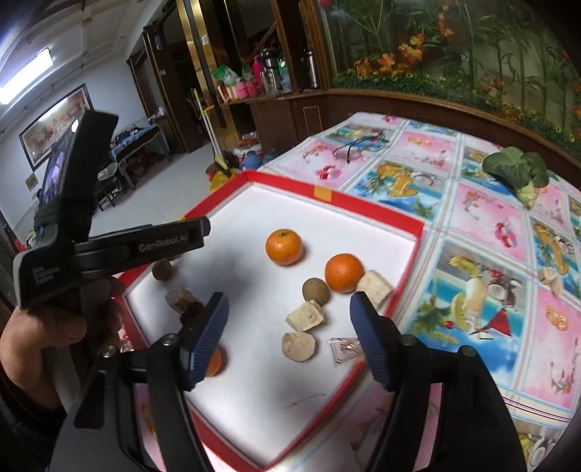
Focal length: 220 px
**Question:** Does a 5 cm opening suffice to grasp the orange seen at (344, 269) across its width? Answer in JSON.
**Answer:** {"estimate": true}

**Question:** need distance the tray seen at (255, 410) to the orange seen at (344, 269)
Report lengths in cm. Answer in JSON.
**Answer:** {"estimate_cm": 13}

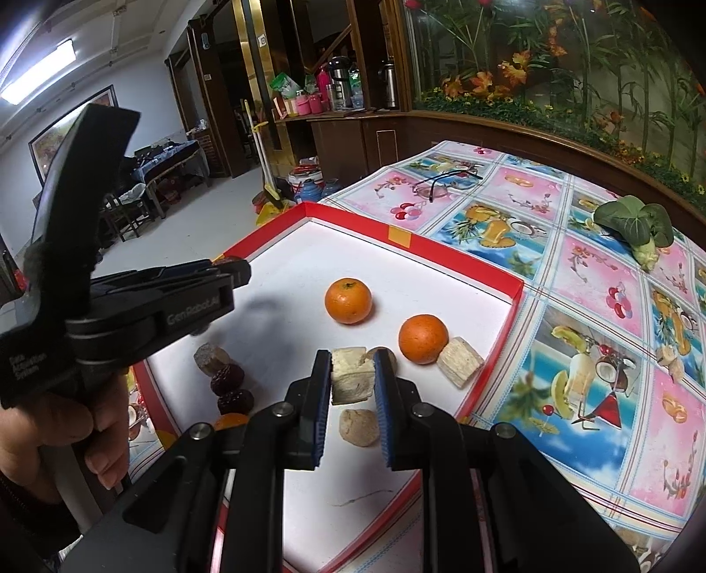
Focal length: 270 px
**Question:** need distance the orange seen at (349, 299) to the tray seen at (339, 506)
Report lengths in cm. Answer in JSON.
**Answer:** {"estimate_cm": 14}

